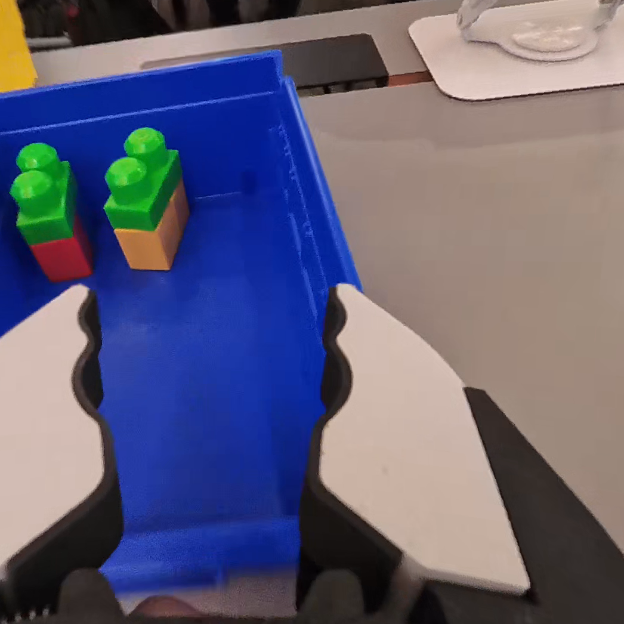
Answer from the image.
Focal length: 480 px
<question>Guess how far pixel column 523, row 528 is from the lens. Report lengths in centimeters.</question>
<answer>Approx. 7.2 cm</answer>
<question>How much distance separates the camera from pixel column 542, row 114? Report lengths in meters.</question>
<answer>Approx. 0.459 m</answer>
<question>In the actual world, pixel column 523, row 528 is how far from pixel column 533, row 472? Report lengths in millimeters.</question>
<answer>Approx. 11 mm</answer>
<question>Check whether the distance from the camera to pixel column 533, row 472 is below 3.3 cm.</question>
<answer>Nope</answer>
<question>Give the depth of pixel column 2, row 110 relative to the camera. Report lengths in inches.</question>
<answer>Approx. 11.7 in</answer>
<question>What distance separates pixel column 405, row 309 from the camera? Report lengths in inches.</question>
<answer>Approx. 12.8 in</answer>
